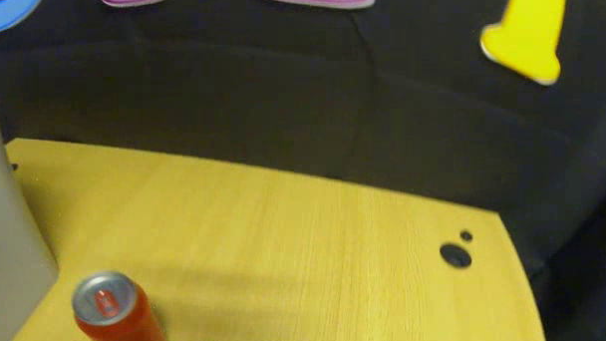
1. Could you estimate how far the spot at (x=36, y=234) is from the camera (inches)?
10.1 inches
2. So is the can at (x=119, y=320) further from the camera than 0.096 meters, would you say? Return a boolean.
true
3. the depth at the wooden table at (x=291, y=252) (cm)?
42.1 centimeters
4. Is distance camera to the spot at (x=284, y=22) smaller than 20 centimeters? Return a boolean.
false
